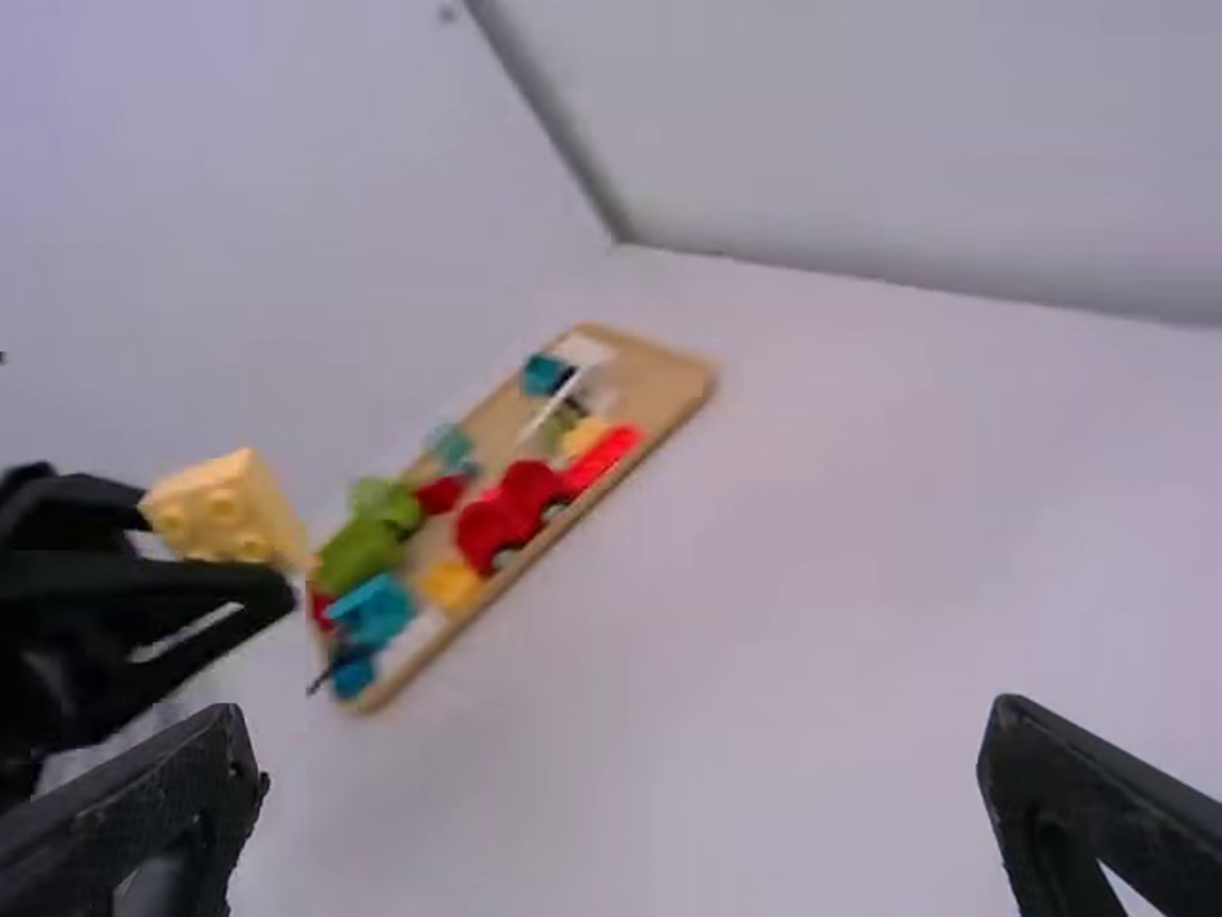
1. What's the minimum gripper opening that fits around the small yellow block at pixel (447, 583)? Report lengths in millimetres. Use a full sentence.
Side to side, the width of the small yellow block at pixel (447, 583) is about 37 millimetres.
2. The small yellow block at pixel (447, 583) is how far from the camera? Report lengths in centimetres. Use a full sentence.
The camera sees the small yellow block at pixel (447, 583) at a depth of 55.7 centimetres.
